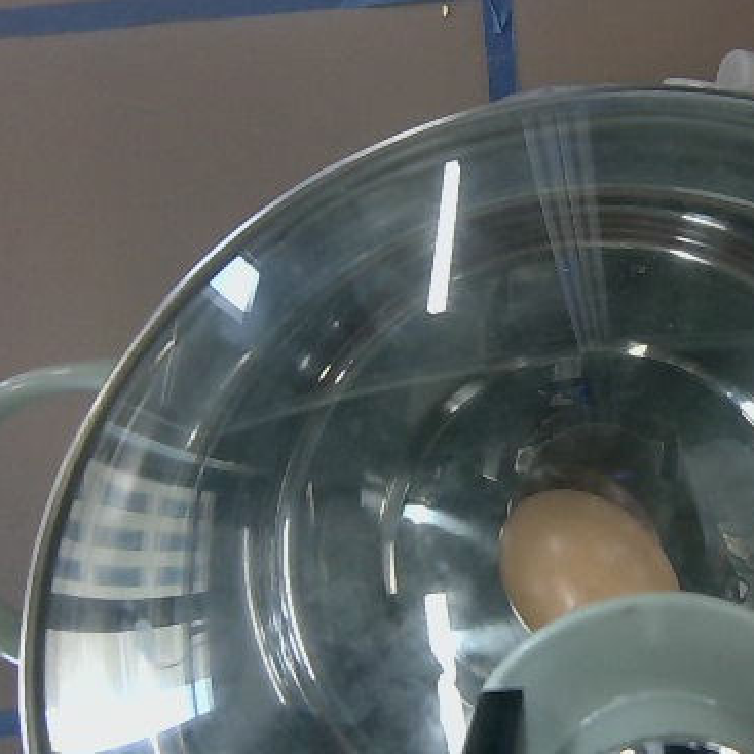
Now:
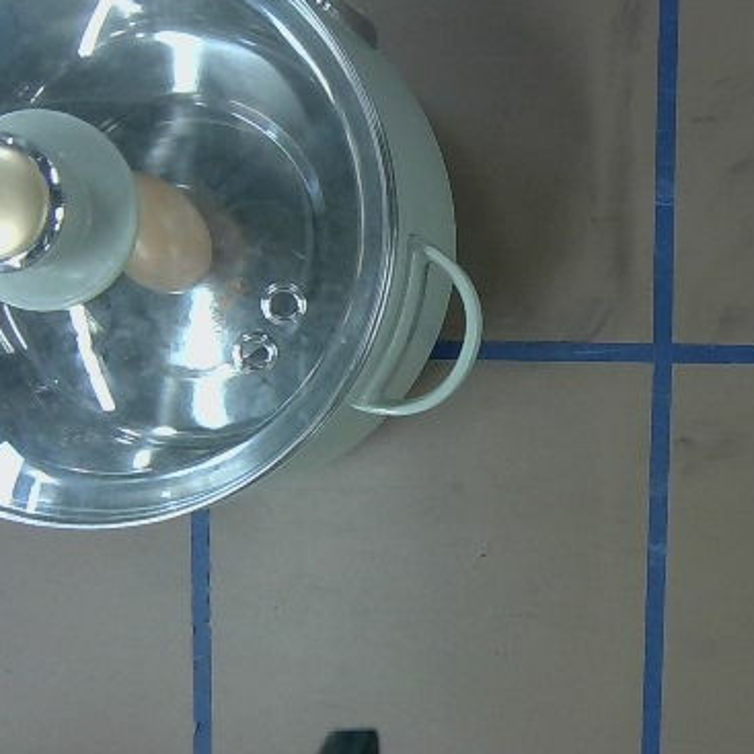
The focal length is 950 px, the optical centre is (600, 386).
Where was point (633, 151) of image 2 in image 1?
out of view
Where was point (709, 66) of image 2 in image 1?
out of view
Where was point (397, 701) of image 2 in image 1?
out of view
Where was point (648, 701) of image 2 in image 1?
out of view
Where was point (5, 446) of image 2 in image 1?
out of view
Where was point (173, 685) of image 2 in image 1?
out of view
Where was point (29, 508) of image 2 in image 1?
out of view
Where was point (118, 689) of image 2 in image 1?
out of view
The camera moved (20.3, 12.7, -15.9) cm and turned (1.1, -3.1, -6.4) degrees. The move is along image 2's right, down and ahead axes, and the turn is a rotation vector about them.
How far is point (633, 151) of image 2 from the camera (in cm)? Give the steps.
Same point in image 1: out of view, so can't triangulate
Depth: about 48.3 cm
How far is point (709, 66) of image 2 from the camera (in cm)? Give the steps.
Same point in image 1: out of view, so can't triangulate
Depth: about 47.9 cm
